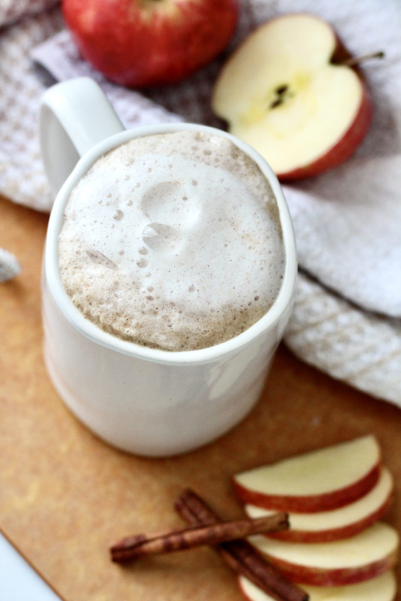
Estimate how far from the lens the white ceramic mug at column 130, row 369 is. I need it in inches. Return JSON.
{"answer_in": 12.2}
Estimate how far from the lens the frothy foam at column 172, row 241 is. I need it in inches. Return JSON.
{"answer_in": 12.4}
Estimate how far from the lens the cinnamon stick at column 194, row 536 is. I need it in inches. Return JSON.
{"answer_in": 14.7}
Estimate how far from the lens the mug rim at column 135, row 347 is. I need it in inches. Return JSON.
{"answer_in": 11.9}
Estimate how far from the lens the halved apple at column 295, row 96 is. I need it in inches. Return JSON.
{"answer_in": 17.1}
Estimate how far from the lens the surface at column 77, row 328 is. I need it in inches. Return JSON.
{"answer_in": 12.1}
